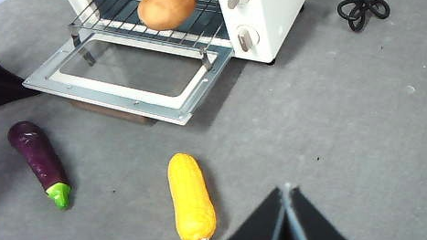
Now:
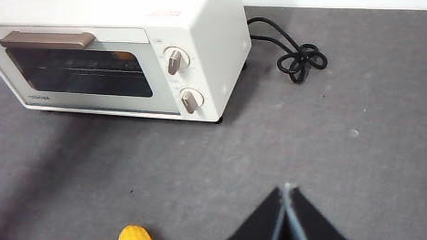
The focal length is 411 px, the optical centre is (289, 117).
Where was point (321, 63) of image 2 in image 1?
[383, 12]
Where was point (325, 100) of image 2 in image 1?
[382, 52]
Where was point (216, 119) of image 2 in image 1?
[269, 60]
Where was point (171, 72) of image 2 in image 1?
[230, 6]
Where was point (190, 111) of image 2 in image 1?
[245, 49]
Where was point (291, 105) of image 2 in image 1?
[346, 53]
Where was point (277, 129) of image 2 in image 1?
[330, 76]
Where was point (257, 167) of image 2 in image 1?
[306, 112]
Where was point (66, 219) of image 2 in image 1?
[121, 140]
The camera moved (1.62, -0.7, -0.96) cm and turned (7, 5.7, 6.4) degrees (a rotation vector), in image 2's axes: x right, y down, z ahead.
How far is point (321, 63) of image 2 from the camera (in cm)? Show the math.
In image 1: (383, 12)
Lens distortion: small
Corrected for the turn = (383, 12) rotated by (-7, -5.7, -6.4) degrees = (330, 58)
Shift in x = 330 - 321 = 9 px, too small to triangulate
Depth ≈ 78.3 cm
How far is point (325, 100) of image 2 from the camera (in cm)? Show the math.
In image 1: (382, 52)
Lens distortion: small
Corrected for the turn = (382, 52) rotated by (-7, -5.7, -6.4) degrees = (334, 96)
Shift in x = 334 - 325 = 9 px, too small to triangulate
Depth ≈ 71.3 cm
